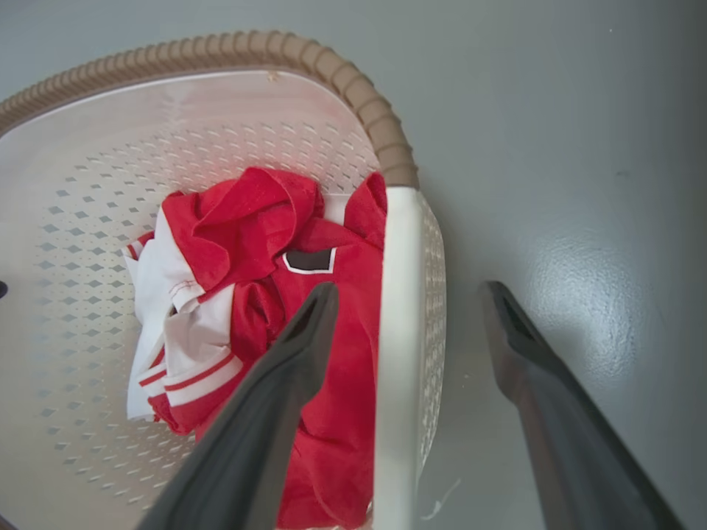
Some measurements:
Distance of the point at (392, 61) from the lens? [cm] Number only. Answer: 25.5
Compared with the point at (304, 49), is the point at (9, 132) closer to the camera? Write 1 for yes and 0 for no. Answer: 0
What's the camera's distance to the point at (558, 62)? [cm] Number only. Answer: 20.6
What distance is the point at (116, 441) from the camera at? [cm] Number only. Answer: 26.5
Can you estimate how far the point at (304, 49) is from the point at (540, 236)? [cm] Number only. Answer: 17.1
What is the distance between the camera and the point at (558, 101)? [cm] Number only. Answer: 20.9
